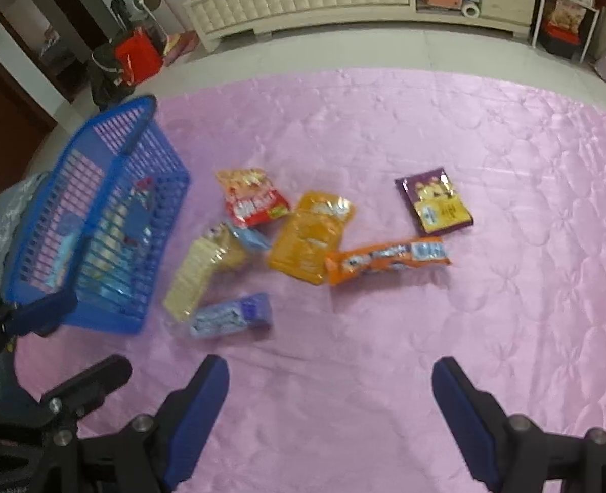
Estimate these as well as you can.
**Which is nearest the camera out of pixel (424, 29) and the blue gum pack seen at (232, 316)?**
blue gum pack seen at (232, 316)

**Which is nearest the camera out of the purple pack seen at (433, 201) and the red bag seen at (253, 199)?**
purple pack

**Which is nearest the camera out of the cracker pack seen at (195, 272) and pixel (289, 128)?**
cracker pack seen at (195, 272)

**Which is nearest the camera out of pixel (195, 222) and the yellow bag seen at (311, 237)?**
yellow bag seen at (311, 237)

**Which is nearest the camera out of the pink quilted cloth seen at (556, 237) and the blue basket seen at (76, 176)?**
pink quilted cloth

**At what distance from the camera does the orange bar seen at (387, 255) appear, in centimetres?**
24.8

